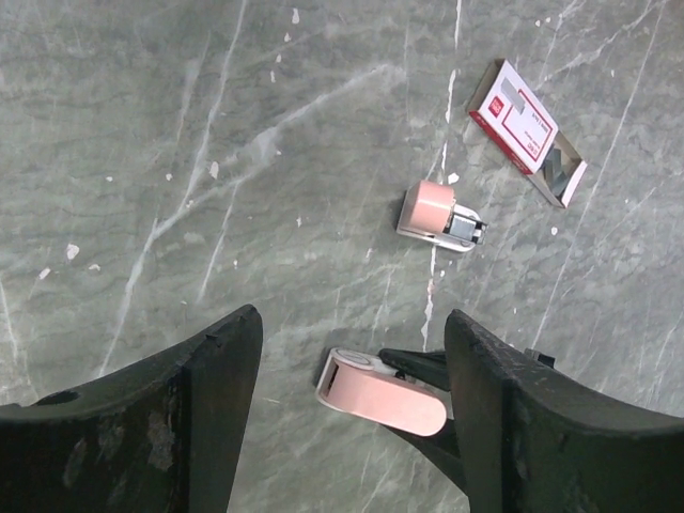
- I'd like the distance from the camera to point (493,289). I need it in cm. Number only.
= 32.0
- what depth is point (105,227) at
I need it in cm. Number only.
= 19.8
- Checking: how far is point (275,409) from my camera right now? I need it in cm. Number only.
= 25.3
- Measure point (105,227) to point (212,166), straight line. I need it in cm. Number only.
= 5.2
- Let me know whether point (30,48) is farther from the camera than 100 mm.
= yes
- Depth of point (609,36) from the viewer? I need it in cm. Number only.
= 33.3
